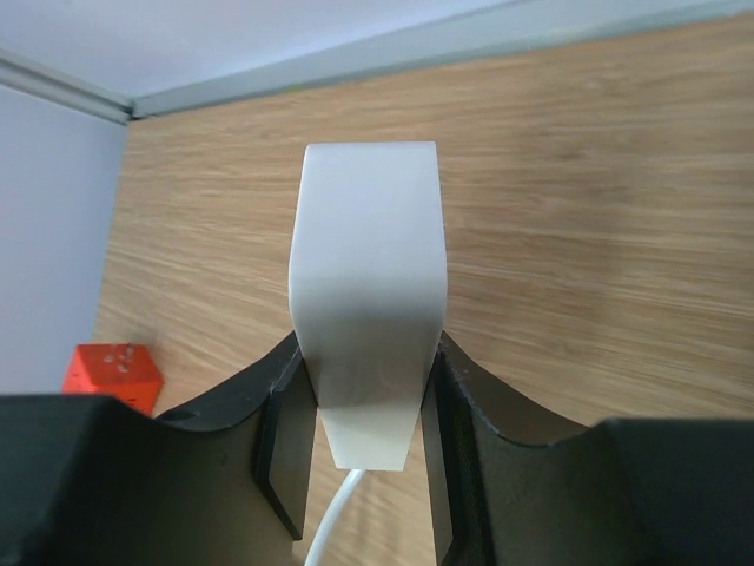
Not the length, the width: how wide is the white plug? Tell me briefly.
The white plug measures 3.1 cm across.
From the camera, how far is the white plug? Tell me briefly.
The camera is separated from the white plug by 8.7 cm.
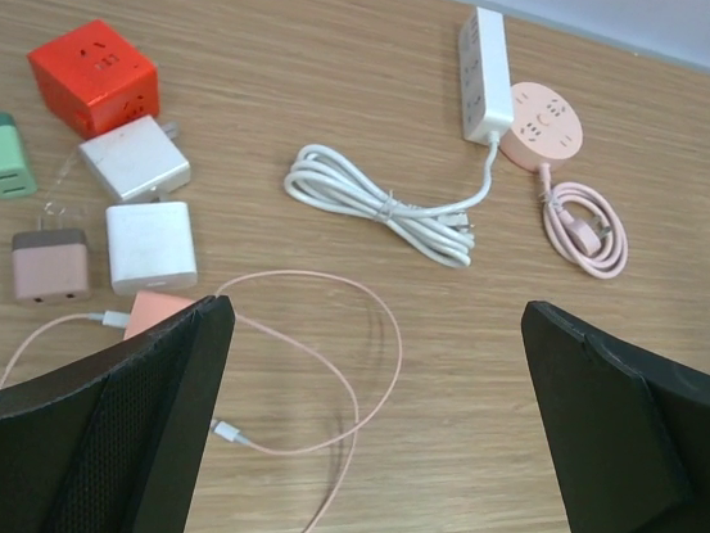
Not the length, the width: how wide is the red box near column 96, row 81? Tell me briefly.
The red box near column 96, row 81 measures 8.0 cm across.
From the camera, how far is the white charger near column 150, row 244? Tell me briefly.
The camera is separated from the white charger near column 150, row 244 by 34.1 cm.
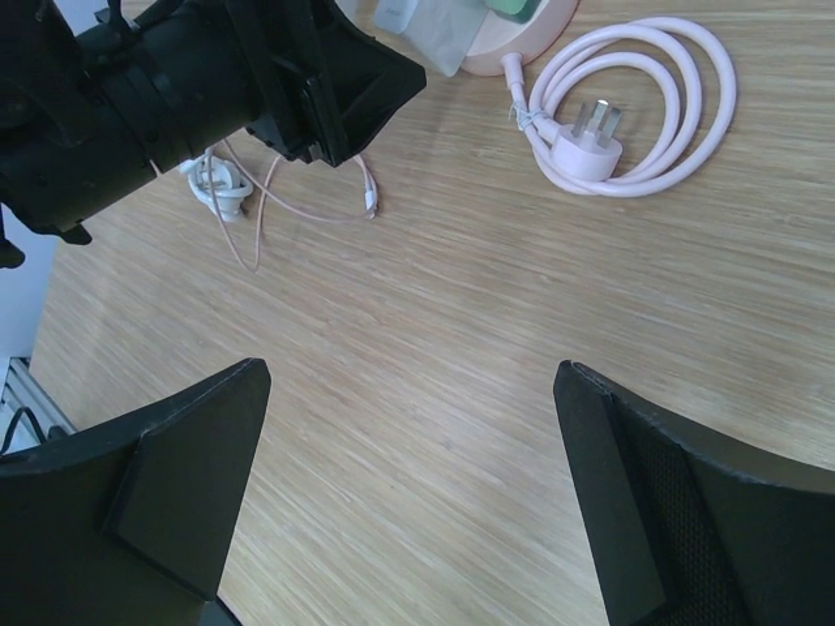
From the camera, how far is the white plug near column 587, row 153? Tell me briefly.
The camera is separated from the white plug near column 587, row 153 by 26.6 cm.
